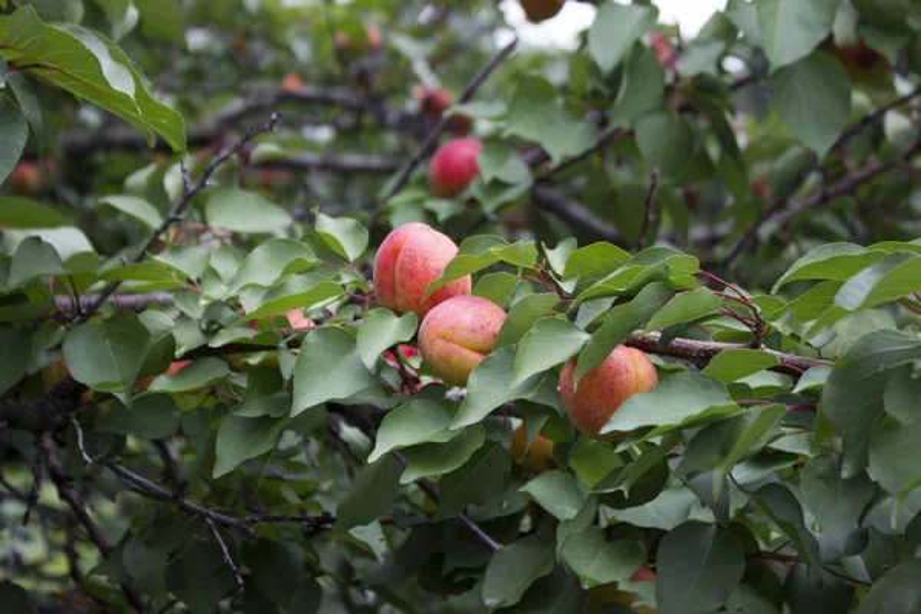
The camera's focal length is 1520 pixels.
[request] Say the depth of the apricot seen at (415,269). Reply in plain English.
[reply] Its depth is about 78.9cm.
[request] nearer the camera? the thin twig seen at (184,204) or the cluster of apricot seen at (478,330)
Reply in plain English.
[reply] I'd say the cluster of apricot.
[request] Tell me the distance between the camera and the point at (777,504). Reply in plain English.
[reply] About 72.9cm from the camera.
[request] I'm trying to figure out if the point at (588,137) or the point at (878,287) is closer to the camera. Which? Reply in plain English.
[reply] It's the point at (878,287).
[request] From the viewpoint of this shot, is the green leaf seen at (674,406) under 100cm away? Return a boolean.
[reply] True
